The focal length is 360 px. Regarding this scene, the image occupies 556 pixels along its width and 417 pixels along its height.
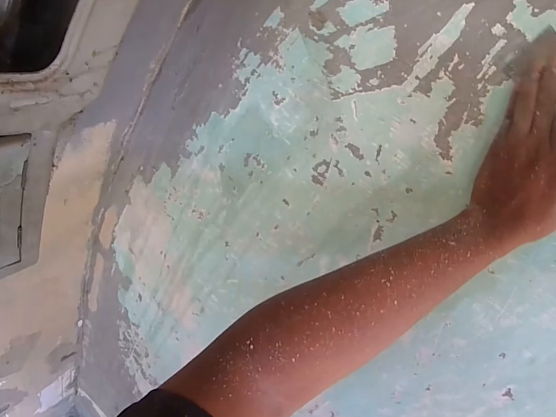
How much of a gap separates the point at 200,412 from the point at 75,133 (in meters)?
0.421

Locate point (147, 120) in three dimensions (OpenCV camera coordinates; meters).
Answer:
(-0.215, -0.132, 0.540)

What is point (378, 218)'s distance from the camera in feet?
1.265

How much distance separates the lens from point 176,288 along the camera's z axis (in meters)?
0.604

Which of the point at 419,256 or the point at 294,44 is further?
the point at 294,44

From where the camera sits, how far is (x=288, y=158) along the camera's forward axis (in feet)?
1.401

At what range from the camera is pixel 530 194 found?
10.02 inches

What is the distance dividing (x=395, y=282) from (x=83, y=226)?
611 millimetres

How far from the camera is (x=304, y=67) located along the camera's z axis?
1.275 feet

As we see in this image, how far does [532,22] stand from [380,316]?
31.3cm

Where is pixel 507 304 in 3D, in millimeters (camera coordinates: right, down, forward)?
(246, 117, 331)

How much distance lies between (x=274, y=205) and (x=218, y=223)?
102 millimetres

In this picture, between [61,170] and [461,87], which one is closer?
[461,87]

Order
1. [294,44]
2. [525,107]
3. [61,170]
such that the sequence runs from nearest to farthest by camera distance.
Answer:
[525,107] → [294,44] → [61,170]

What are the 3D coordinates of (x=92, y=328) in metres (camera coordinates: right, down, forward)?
(-0.533, 0.344, 0.876)

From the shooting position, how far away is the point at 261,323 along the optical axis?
0.846 feet

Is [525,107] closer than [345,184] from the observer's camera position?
Yes

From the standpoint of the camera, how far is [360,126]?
1.219 feet

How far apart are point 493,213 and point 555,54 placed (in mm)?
168

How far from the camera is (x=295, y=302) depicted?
26.6 centimetres

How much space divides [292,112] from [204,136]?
143 mm

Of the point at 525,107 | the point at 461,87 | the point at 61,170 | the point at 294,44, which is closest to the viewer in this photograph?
the point at 525,107

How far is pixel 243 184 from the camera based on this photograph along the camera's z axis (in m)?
0.468
